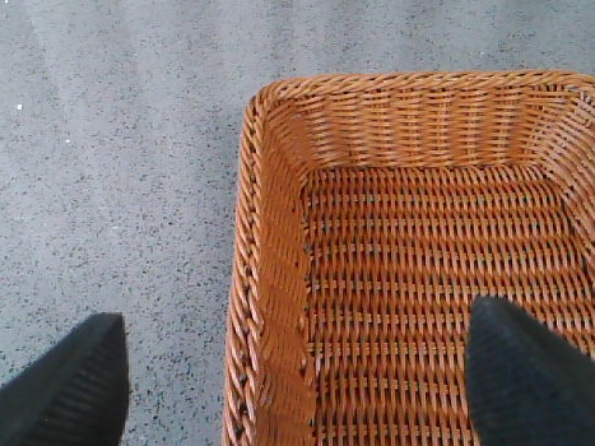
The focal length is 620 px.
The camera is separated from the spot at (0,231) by 424 mm.
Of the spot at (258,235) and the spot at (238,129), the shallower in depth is the spot at (258,235).
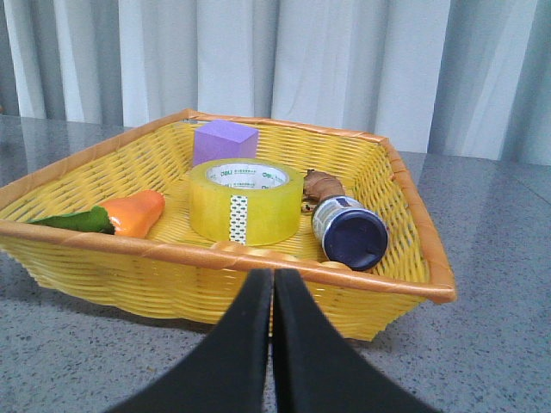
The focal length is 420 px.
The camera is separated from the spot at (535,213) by 521 mm.
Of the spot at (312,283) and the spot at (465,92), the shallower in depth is the spot at (312,283).
